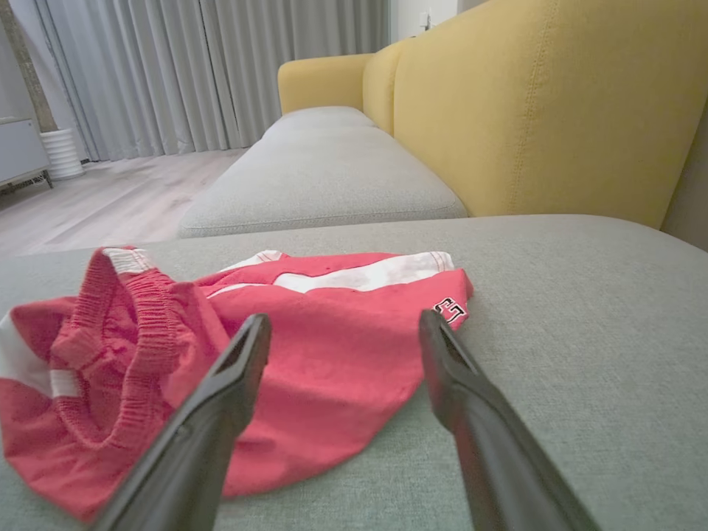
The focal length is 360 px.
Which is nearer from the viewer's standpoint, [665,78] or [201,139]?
[665,78]

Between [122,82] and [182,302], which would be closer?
[182,302]

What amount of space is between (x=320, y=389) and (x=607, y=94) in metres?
0.61

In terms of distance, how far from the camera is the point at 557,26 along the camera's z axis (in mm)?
527

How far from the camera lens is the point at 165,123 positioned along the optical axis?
138.52 inches

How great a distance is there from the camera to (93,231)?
1.73 meters

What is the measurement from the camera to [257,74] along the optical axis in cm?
342.7

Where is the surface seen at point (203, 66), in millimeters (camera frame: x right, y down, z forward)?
(-1358, -1800, 3354)

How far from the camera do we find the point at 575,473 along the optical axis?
0.17 meters

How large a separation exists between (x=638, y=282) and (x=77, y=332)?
1.358 ft

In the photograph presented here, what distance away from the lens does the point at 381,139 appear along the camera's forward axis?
1.24 meters

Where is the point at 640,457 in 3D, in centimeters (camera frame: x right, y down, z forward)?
(14.6, 9.7, 17.8)

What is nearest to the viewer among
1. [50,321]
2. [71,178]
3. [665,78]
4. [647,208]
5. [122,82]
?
[50,321]

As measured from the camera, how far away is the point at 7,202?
238.4 centimetres

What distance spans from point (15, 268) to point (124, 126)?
380.4cm

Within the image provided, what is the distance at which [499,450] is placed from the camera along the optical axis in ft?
0.21

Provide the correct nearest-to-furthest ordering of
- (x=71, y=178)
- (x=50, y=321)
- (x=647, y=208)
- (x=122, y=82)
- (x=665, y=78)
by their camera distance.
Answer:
(x=50, y=321)
(x=665, y=78)
(x=647, y=208)
(x=71, y=178)
(x=122, y=82)

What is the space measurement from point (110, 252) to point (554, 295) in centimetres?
32.3

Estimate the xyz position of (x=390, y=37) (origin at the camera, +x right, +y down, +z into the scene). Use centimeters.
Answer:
(30.4, -192.1, 322.0)

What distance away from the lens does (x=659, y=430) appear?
0.19m

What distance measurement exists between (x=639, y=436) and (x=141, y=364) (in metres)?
0.26

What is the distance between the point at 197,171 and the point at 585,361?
3.00m
